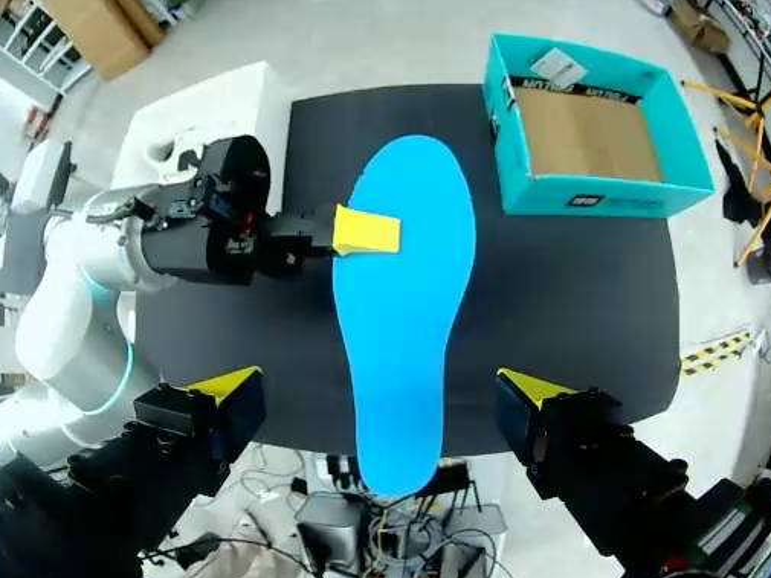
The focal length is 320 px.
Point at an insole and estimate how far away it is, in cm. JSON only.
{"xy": [397, 301], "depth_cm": 19.2}
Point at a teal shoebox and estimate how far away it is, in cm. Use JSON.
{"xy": [590, 122], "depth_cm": 52.3}
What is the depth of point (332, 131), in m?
0.603
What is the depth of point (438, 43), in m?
1.510
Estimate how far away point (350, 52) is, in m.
1.579
